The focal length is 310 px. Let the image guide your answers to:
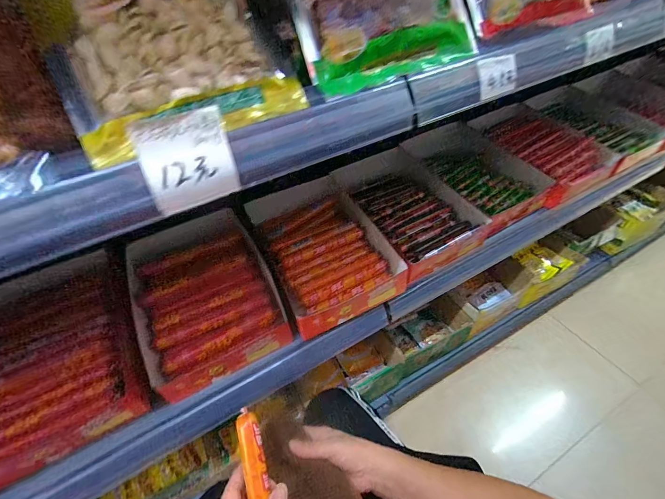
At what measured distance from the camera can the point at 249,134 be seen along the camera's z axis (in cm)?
24.3

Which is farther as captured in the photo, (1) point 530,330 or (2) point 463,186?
(1) point 530,330

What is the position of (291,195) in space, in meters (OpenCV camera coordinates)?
(-0.083, -0.107, 0.614)

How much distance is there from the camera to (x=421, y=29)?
28.1 centimetres

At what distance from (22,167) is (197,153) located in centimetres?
10.8

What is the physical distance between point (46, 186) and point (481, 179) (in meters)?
0.69

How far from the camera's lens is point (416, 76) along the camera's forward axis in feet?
0.95

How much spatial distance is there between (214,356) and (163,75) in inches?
14.73

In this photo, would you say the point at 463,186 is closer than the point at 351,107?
No

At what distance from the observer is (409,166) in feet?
2.19

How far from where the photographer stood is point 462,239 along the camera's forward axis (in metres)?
0.57

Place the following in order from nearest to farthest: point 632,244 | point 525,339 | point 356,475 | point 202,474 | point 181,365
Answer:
point 356,475
point 181,365
point 202,474
point 632,244
point 525,339

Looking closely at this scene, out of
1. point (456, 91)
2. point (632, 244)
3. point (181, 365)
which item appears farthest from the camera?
point (632, 244)

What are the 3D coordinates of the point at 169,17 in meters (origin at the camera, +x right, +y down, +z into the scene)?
(-0.120, -0.170, 0.227)

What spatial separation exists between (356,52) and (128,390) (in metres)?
0.51

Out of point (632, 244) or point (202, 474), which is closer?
point (202, 474)

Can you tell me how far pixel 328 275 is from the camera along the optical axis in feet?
1.74

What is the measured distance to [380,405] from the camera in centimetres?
78.4

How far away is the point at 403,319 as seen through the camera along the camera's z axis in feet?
2.86

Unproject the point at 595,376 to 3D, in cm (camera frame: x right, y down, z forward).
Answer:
(88.7, 43.1, 105.2)

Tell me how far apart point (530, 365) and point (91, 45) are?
4.841 ft

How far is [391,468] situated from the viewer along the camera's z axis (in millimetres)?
394

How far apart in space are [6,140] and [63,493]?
46.1 centimetres
